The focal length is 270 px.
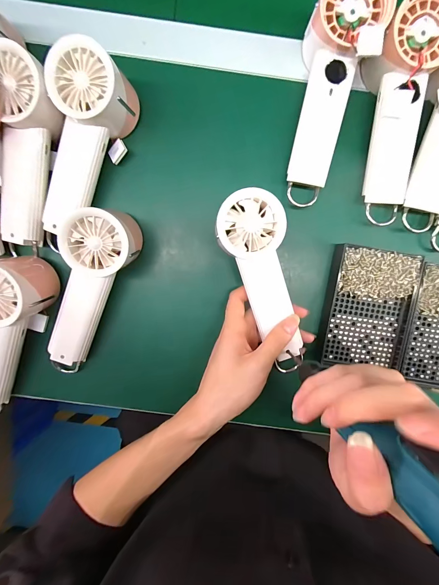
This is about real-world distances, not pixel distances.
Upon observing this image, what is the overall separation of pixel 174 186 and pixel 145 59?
5.24 inches

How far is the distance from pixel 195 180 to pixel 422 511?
31.7 cm

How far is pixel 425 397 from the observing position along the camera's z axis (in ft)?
0.45

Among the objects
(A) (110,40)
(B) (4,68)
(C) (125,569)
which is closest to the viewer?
(C) (125,569)

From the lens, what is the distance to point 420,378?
30.9cm

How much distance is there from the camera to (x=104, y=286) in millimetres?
276

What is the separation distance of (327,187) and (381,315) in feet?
0.51

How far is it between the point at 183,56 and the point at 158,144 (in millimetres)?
92

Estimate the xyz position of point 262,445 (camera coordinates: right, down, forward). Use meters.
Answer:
(0.054, 0.191, 0.339)

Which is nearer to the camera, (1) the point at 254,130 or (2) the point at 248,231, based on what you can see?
(2) the point at 248,231

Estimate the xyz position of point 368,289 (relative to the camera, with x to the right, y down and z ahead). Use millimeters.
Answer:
(164, -3, 297)

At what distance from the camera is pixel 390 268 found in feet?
0.93

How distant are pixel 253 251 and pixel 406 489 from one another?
7.55 inches

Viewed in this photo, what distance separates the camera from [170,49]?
29.0 cm

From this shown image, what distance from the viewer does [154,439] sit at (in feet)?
0.86

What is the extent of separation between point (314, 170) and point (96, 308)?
10.54 inches

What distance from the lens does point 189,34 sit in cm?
29.0

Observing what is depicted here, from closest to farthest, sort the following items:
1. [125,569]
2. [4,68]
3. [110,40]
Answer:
[125,569], [4,68], [110,40]

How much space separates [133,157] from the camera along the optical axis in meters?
0.30

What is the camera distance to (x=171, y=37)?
0.29 m

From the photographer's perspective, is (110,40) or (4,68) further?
(110,40)

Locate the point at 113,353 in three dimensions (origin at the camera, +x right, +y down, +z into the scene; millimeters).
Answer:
(-142, 82, 364)
